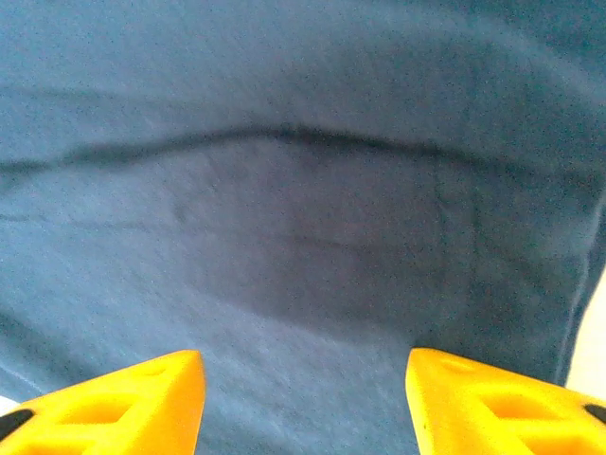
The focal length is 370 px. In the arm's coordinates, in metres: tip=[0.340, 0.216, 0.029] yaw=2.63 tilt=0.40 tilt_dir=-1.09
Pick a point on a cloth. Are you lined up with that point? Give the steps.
Cloth: at (301, 191)
Going straight down, the gripper lands at: (319, 342)
Error right in the image ≈ -0.004 m
Error up in the image ≈ 0.042 m
Image right, in the arm's axes = (cos(yaw), sin(yaw)) = (cos(2.63), sin(2.63)) = (-0.872, 0.490)
Image up, in the arm's axes = (-sin(yaw), cos(yaw)) = (-0.490, -0.872)
Move = error right * image right + error up * image up = -0.004 * (-0.872, 0.490) + 0.042 * (-0.490, -0.872) = (-0.017, -0.039) m
New position = tip + move = (0.340, 0.216) + (-0.017, -0.039) = (0.323, 0.177) m
Length of the move = sqrt((-0.017)^2 + (-0.039)^2) = 0.043 m
Lined up (within 0.02 m)? 0.043 >= 0.02, so no
